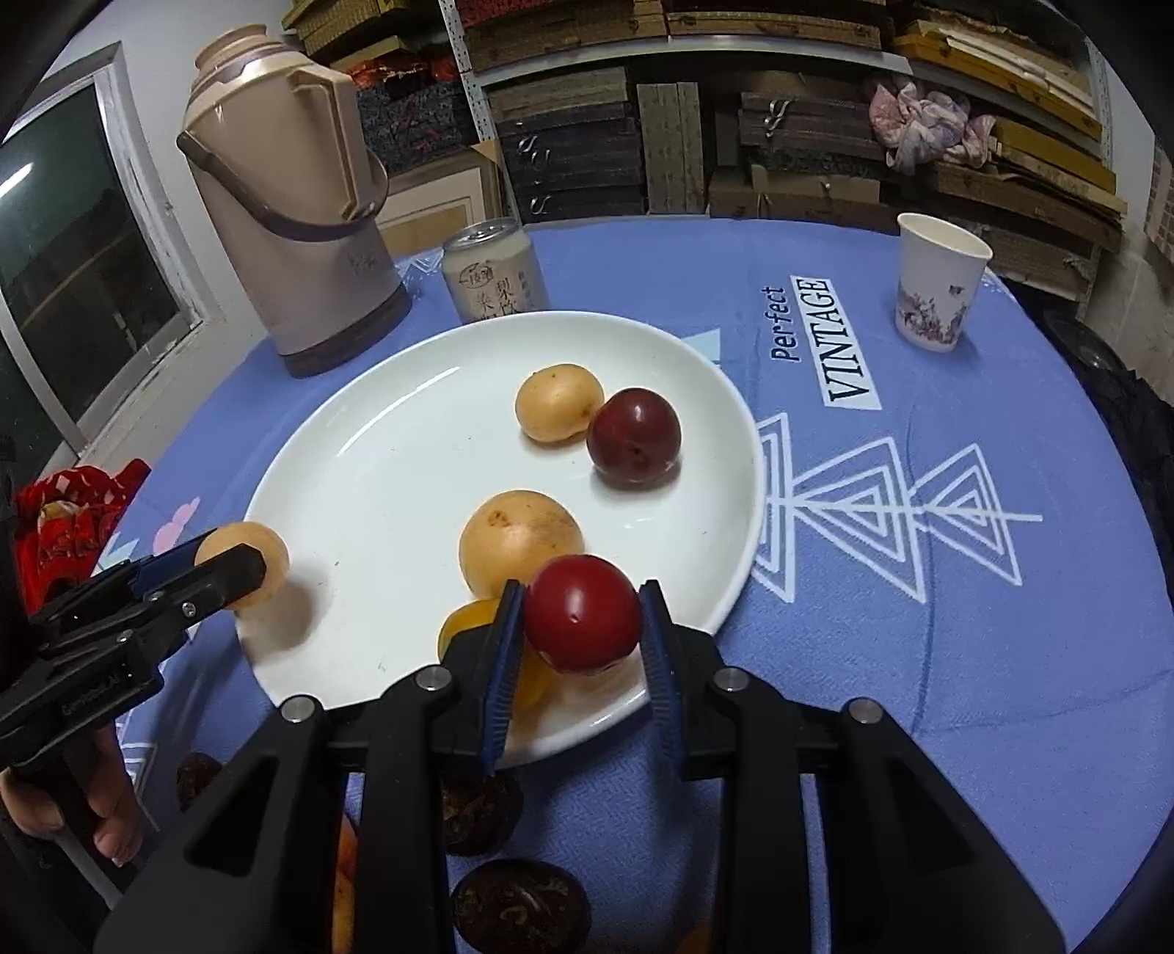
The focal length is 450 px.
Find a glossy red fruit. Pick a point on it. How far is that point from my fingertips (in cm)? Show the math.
Where the fingertips would meet: at (584, 606), depth ≈ 12.9 cm
Glossy red fruit: at (580, 610), depth ≈ 10.4 cm
Ahead = object depth − fingertip depth = 10.4 − 12.9 = -2.5 cm
Right of the fingertips ≈ -0.1 cm
Down from the fingertips ≈ -0.6 cm
Distance = √(ahead² + right² + down²) = √((-2.5)² + (-0.1)² + (-0.6)²) = 2.6 cm
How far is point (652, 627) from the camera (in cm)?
9.9
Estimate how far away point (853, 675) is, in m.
0.13
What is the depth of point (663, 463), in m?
0.18
